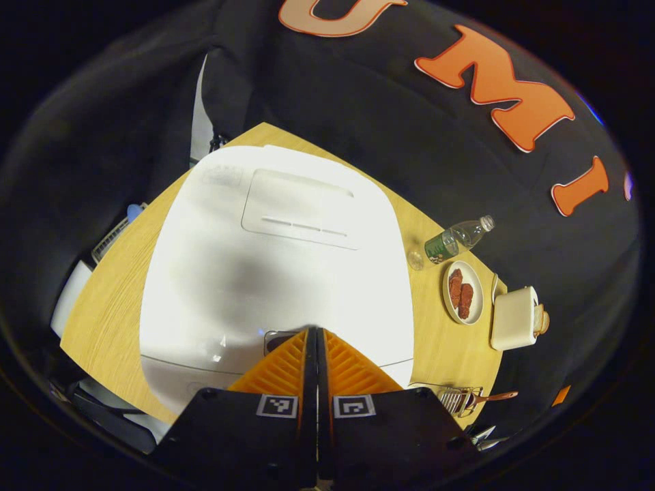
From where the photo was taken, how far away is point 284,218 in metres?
0.198

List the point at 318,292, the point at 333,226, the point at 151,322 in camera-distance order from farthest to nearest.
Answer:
1. the point at 333,226
2. the point at 318,292
3. the point at 151,322

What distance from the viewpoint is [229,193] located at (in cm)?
18.5

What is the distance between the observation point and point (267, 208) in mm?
196

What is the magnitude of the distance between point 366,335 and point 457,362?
17.54 inches

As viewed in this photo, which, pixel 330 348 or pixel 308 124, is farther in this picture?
pixel 308 124

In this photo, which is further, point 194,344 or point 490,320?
point 490,320

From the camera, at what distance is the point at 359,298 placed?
7.40 inches

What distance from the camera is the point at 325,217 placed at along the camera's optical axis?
0.719 feet

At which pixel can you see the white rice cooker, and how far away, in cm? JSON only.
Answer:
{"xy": [277, 273], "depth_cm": 17.0}

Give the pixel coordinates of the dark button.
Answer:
[279,339]

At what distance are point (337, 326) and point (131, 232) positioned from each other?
1.232 feet

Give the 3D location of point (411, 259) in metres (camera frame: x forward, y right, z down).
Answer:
(0.475, 0.194, 0.036)

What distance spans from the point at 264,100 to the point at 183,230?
27.03 inches

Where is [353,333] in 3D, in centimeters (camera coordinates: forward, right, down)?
(16.7, 2.3, 8.2)

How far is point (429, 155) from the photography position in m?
0.481

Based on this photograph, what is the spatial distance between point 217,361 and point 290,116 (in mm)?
710

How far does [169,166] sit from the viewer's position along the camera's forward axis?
817 mm

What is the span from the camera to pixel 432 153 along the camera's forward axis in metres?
0.472
